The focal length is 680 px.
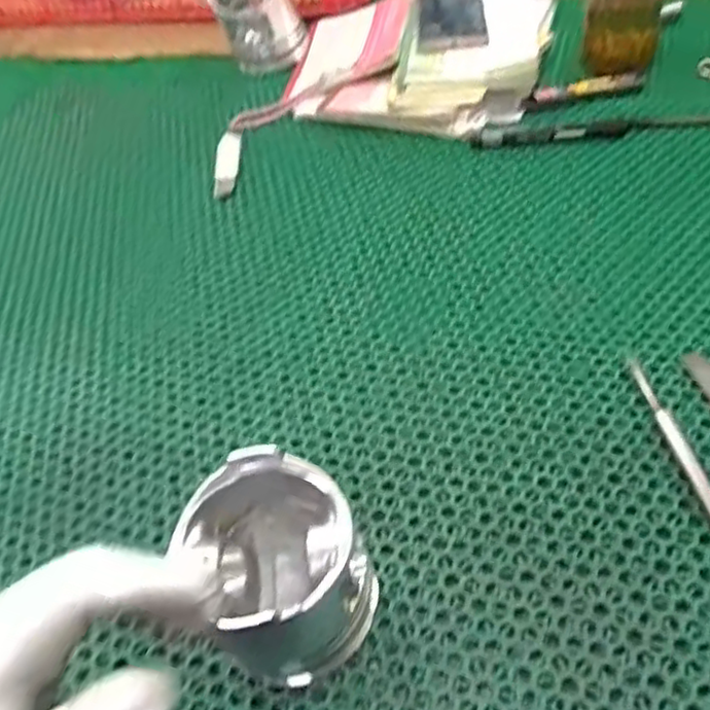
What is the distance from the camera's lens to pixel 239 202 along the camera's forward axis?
65.9 centimetres

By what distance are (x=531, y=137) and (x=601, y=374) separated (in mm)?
299

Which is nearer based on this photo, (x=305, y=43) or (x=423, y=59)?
(x=423, y=59)

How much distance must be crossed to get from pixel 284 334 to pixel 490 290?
0.535ft

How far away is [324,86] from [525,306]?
1.223ft

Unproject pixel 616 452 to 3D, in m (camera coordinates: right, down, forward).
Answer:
(0.163, 0.061, 0.404)

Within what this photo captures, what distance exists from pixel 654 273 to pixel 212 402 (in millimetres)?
345

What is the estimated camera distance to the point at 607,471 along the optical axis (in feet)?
1.300

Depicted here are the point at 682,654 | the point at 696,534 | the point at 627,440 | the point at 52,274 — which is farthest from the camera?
the point at 52,274

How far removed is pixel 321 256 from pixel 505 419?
0.768 feet

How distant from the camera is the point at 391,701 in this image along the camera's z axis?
338mm

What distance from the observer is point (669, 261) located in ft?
1.669

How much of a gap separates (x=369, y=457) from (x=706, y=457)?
210mm

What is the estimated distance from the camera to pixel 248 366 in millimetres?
516

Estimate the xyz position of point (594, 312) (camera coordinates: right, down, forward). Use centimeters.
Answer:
(17.8, -3.2, 48.8)

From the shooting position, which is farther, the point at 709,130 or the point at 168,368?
the point at 709,130

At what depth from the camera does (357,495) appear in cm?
42.3

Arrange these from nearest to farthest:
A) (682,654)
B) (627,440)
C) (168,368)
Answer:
1. (682,654)
2. (627,440)
3. (168,368)

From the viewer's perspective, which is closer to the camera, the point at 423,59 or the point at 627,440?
the point at 627,440

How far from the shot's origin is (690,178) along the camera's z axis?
569mm

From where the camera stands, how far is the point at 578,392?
0.441m

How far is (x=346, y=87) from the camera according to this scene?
723 millimetres

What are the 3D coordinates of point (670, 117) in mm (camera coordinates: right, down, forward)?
(306, -230, 635)
